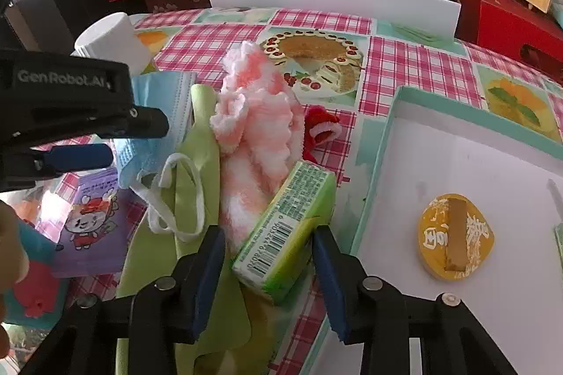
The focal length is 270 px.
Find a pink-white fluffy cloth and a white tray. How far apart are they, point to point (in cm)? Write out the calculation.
Pink-white fluffy cloth: at (256, 133), depth ≈ 14.7 cm
White tray: at (481, 159), depth ≈ 15.7 cm
Gap across the image ≈ 16.9 cm
Depth gap = 15.7 − 14.7 = 1.0 cm
Straight-line distance = √(gap across the image² + depth gap²) = √(16.9² + 1.0²) = 16.9 cm
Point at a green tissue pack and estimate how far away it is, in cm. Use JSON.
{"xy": [287, 229], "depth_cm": 11.0}
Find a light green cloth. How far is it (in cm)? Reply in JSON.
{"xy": [207, 163], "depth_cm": 14.0}
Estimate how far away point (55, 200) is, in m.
0.201
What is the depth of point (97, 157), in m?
0.168
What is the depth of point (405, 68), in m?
0.228
